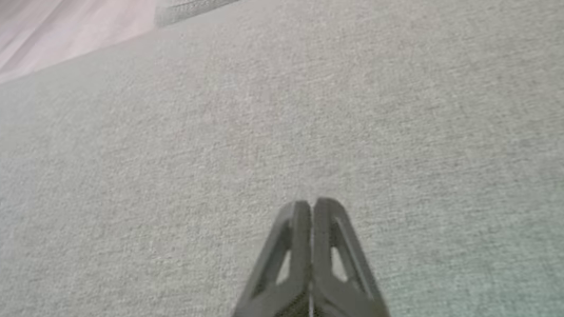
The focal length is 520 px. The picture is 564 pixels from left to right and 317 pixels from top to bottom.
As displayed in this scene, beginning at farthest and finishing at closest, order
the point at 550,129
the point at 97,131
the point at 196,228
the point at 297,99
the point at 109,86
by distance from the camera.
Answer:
the point at 109,86 > the point at 97,131 > the point at 297,99 > the point at 196,228 > the point at 550,129

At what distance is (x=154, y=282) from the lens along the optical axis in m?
0.18

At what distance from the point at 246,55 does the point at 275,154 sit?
0.10m

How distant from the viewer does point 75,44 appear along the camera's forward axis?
169.3 centimetres

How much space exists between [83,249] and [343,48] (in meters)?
0.15

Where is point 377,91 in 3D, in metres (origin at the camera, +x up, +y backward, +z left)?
(0.028, -0.219, -0.041)

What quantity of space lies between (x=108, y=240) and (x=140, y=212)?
0.055ft

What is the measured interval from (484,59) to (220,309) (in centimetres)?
14.3

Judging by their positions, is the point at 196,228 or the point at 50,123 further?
the point at 50,123

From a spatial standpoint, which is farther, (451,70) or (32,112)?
(32,112)

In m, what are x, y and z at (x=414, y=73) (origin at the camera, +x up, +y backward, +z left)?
(0.036, -0.220, -0.056)

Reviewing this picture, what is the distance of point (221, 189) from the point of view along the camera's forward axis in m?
0.21

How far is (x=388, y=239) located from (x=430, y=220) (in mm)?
15

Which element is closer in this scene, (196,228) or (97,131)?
(196,228)

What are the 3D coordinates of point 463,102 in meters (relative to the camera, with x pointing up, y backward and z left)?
(0.021, -0.195, -0.069)

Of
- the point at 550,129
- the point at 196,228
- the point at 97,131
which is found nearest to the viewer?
the point at 550,129

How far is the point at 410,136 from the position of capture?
0.19m

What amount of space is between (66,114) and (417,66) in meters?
0.21

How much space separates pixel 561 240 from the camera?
142 mm

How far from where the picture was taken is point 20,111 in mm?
354

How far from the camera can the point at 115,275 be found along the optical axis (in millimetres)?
193

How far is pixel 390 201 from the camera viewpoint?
0.17 m

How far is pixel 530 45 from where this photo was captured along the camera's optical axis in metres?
0.21
